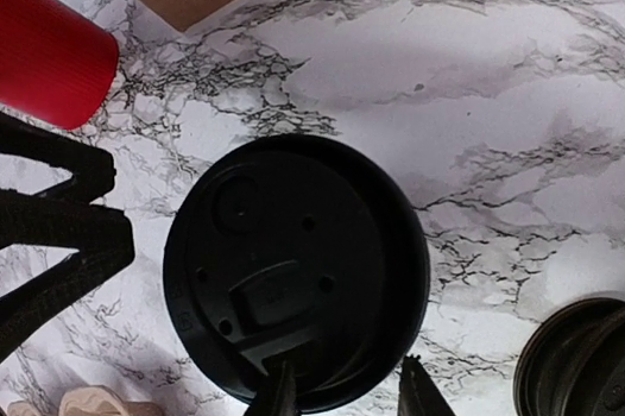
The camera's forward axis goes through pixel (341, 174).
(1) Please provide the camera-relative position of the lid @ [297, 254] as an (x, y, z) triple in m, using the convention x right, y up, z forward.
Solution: [-0.012, -0.022, 0.107]
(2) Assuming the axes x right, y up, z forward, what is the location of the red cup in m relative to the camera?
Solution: [-0.236, 0.089, 0.258]
